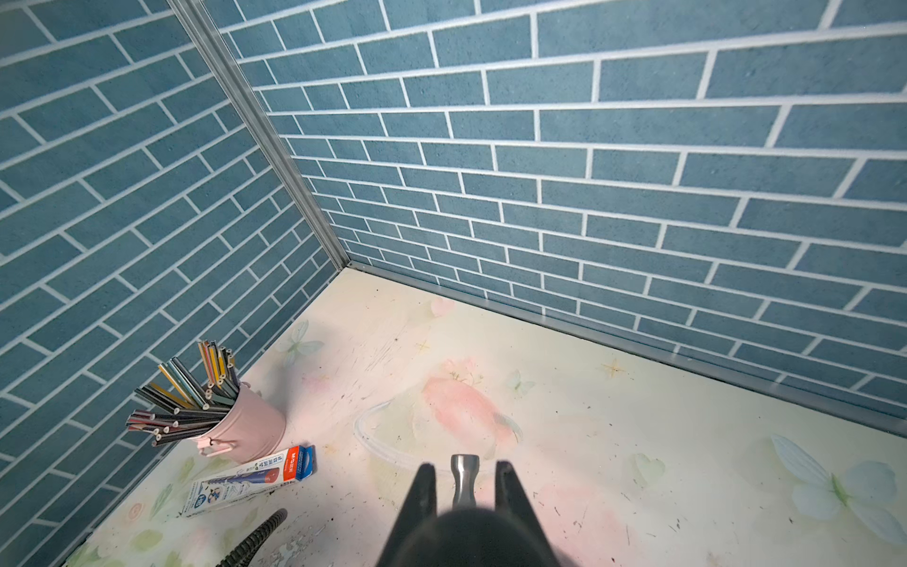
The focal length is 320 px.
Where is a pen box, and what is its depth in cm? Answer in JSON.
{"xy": [285, 467], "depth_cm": 49.2}
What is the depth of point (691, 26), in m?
0.262
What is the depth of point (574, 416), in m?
0.468
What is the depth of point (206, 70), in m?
0.555
